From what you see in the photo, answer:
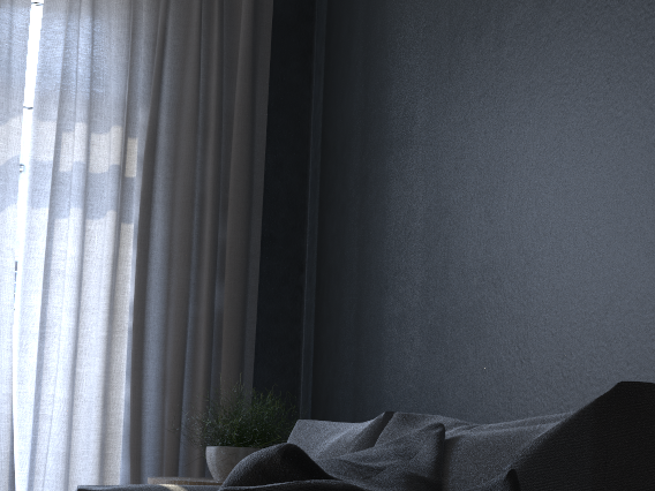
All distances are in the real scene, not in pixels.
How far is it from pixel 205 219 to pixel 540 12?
2.16m

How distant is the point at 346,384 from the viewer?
140 inches

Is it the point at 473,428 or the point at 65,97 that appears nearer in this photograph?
the point at 473,428

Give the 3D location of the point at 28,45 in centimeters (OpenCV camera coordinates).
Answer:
(-121, -80, 414)

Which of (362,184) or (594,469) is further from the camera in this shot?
(362,184)

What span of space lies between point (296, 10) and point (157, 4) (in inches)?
25.9

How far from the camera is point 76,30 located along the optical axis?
414 cm

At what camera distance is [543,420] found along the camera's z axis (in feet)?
4.62

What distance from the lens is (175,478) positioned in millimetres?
3253

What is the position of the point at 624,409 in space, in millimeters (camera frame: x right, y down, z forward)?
(346, 192, 1193)

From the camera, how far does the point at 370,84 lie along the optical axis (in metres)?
3.58

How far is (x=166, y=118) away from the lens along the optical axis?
13.8 feet

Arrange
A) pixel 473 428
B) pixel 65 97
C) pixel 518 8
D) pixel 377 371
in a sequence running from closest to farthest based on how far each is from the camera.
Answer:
pixel 473 428
pixel 518 8
pixel 377 371
pixel 65 97

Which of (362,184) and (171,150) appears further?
(171,150)

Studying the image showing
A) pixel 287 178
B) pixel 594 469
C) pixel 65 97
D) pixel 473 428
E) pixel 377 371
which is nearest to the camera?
pixel 594 469

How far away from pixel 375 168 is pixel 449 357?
1.02 m

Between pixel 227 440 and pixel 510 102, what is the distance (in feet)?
4.92

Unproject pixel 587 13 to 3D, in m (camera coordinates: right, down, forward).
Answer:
(0.50, -0.44, 1.99)

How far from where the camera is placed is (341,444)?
7.11ft

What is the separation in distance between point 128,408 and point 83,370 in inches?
9.1

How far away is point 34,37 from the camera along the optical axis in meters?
4.53

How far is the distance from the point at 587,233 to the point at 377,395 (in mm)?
1388

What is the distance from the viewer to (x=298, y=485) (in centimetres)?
101
